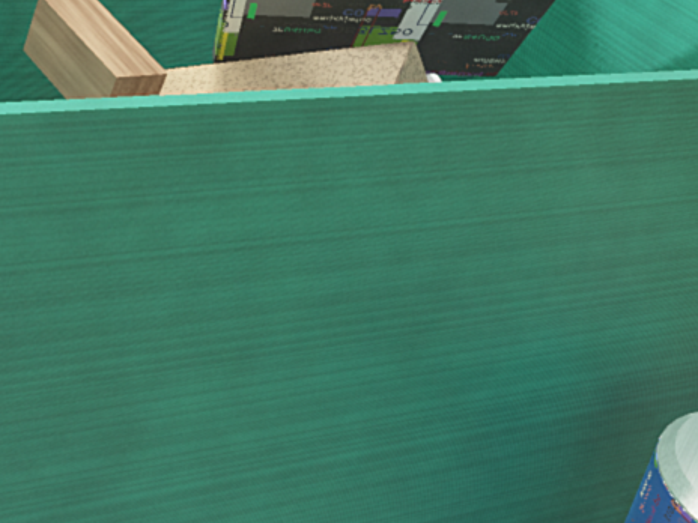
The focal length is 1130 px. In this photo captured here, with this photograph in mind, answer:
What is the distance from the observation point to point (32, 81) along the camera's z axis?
55.7 cm

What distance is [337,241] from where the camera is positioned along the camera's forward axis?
304 mm

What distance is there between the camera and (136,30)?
56.6 cm

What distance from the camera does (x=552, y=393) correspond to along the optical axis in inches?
15.05

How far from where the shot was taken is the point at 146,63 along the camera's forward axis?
0.472 metres

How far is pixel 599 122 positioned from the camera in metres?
0.322

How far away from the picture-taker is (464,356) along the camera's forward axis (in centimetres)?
35.3

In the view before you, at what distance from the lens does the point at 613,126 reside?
1.066 feet

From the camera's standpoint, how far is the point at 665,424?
422 millimetres
